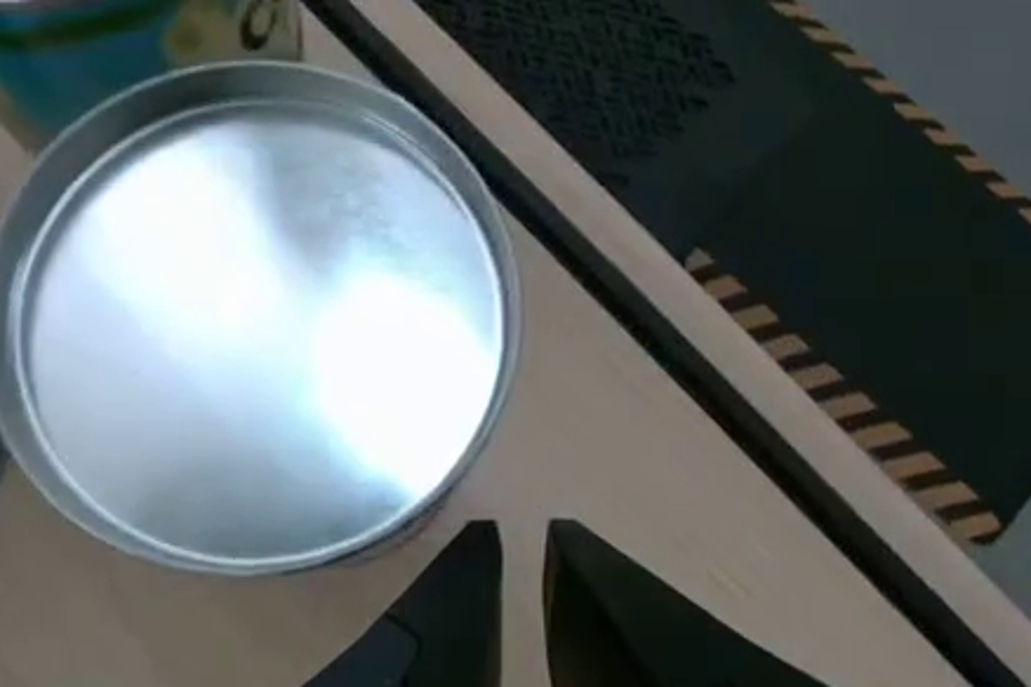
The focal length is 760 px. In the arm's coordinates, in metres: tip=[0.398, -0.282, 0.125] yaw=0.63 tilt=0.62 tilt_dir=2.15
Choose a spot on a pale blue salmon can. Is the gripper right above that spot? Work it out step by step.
Pale blue salmon can: pixel (48, 55)
Going straight down, the gripper lands at: (487, 581)
Offset right in the image: about -0.074 m
Offset up in the image: about 0.072 m
Image right, in the arm's axes = (cos(yaw), sin(yaw)) = (cos(0.63), sin(0.63)) = (0.808, 0.589)
Image up, in the arm's axes = (-sin(yaw), cos(yaw)) = (-0.589, 0.808)
Move = offset right * image right + offset up * image up = -0.074 * (0.808, 0.589) + 0.072 * (-0.589, 0.808) = (-0.102, 0.015) m
New position = tip + move = (0.398, -0.282) + (-0.102, 0.015) = (0.296, -0.267) m
Length of the move = sqrt((-0.102)^2 + 0.015^2) = 0.103 m
Lined up (within 0.02 m)? 0.103 >= 0.02, so no
